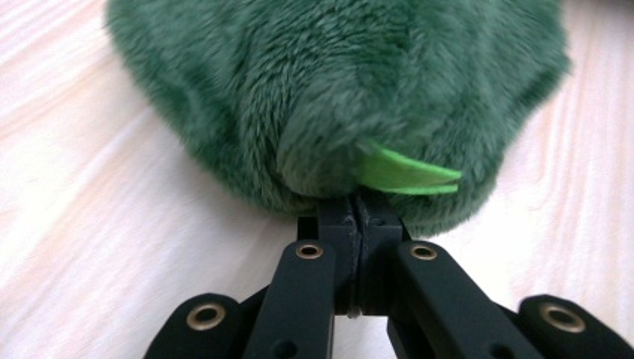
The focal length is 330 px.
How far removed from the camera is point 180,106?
93 millimetres

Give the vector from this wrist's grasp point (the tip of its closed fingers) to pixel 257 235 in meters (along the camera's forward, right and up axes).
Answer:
(0.002, -0.031, -0.012)

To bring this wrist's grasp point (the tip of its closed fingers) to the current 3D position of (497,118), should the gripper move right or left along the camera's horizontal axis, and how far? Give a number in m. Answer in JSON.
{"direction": "right", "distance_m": 0.039}

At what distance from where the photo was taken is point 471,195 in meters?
0.087

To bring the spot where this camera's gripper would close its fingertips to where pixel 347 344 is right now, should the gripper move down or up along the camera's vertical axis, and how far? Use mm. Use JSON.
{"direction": "down", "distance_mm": 45}

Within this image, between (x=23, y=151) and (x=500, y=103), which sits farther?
(x=23, y=151)

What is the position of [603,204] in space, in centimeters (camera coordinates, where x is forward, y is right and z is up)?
(14.1, 12.5, -1.1)

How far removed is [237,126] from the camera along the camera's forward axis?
8.8 cm

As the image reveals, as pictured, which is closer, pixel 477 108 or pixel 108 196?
pixel 477 108

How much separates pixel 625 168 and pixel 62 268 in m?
0.234

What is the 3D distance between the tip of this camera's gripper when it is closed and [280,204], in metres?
0.030

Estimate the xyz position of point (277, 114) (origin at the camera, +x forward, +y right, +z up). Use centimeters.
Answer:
(7.8, -1.0, 1.6)

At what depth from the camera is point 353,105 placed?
0.238 feet

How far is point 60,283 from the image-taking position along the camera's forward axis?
100 millimetres

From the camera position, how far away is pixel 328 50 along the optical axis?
75mm

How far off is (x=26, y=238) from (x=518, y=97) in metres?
0.158

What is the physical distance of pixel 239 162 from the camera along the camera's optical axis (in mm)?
90

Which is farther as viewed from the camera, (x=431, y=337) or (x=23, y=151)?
(x=23, y=151)

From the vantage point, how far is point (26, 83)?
130 millimetres

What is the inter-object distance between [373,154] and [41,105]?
0.134 metres

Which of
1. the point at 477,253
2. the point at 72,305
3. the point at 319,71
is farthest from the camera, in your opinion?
the point at 477,253

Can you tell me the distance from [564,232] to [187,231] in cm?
14.7

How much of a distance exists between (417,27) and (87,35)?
145 mm

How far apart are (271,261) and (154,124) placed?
72 millimetres

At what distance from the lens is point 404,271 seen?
66 millimetres

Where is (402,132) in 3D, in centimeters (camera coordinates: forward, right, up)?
(7.7, 2.0, 1.1)

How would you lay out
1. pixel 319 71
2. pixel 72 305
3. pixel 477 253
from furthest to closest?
pixel 477 253 > pixel 72 305 > pixel 319 71
